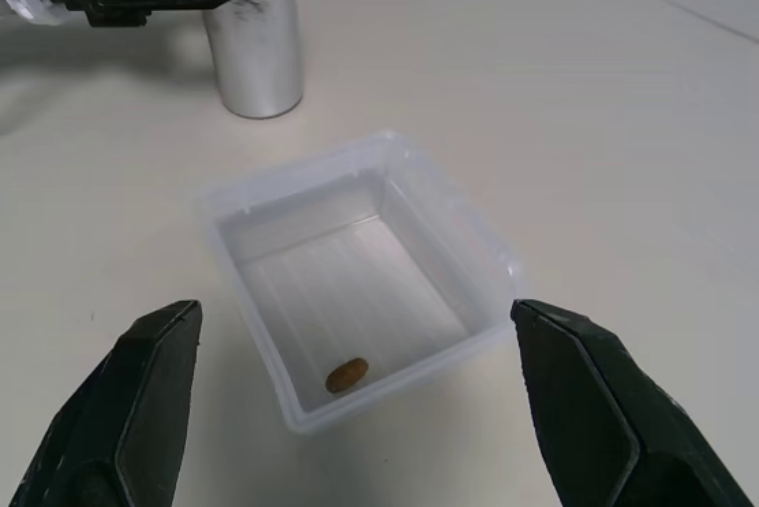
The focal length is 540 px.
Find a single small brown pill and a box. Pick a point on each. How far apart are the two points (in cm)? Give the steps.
Single small brown pill: at (347, 372), depth ~ 22.2 cm
Box: at (355, 276), depth ~ 26.4 cm
Gap in the image plane ~ 4.1 cm
Depth gap = 26.4 - 22.2 = 4.2 cm
Straight-line distance = sqrt(gap in the image plane**2 + depth gap**2) = sqrt(4.1**2 + 4.2**2) = 5.9 cm
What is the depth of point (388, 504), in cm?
19.7
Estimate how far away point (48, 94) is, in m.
0.382
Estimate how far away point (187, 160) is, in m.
0.329
